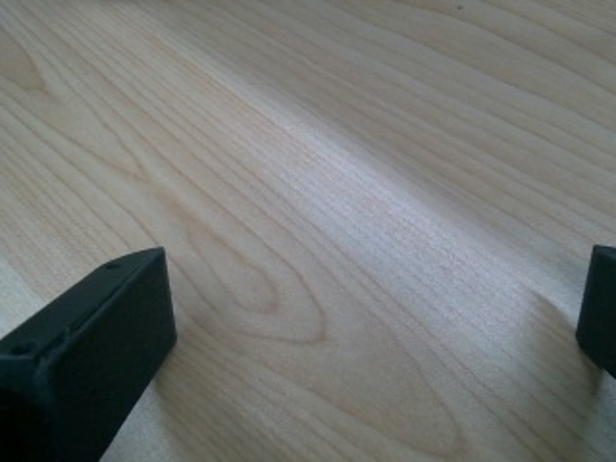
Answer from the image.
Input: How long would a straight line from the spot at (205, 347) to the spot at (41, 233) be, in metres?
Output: 0.055 metres
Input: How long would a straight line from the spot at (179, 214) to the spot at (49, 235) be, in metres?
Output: 0.034 metres
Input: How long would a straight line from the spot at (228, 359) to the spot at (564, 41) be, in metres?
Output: 0.149 metres
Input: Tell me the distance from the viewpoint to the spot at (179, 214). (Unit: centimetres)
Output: 11.4 centimetres
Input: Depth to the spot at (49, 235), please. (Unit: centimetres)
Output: 11.3 centimetres
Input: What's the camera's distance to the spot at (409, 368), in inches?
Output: 3.7 inches
